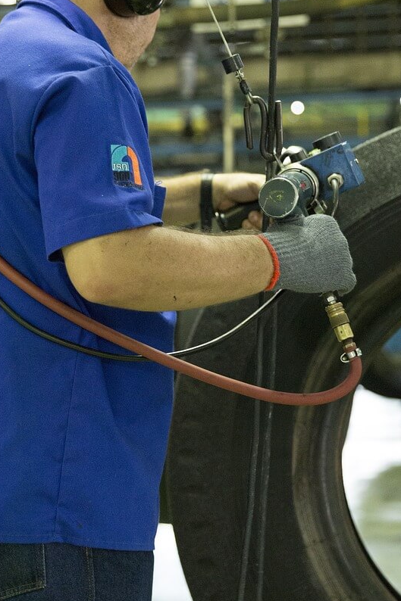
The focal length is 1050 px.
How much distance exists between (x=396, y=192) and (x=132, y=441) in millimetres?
614

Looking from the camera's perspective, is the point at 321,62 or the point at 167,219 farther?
the point at 321,62

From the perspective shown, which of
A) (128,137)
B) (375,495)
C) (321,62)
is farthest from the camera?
(321,62)

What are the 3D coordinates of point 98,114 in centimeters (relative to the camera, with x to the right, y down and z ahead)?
(-13, -24, 132)

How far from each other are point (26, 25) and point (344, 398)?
79cm

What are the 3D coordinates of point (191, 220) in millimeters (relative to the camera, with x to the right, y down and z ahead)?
(-17, -151, 1979)

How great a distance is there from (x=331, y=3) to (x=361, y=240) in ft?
12.0

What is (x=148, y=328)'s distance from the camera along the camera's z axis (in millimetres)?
1500

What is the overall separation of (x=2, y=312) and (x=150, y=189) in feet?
0.85

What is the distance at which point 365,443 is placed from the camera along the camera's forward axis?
8.87m

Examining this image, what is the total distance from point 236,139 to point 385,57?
1541 millimetres

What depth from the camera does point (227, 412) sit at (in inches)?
68.2

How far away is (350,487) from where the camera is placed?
6.52 meters

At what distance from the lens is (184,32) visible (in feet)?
23.3

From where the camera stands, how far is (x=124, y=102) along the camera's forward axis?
1367 millimetres

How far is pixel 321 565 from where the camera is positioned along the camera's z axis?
1721 mm

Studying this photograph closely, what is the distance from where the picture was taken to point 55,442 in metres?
1.37

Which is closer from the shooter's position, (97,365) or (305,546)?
(97,365)

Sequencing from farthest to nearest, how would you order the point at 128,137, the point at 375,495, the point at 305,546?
the point at 375,495, the point at 305,546, the point at 128,137

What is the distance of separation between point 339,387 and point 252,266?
0.24m

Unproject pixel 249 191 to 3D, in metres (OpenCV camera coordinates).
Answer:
(0.09, -0.20, 1.90)

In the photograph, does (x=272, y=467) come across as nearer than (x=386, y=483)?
Yes

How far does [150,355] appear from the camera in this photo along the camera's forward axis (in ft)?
4.61
